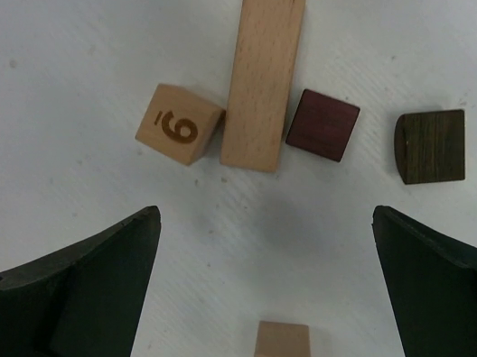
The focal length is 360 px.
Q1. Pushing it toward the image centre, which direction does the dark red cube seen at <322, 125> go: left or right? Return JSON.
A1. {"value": "left"}

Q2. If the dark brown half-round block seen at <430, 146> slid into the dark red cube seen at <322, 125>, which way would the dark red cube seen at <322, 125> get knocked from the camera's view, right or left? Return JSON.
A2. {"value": "left"}

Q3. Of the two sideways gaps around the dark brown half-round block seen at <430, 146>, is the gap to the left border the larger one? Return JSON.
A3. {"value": "yes"}

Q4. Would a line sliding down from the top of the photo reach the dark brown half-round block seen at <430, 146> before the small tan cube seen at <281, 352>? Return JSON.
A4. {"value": "yes"}

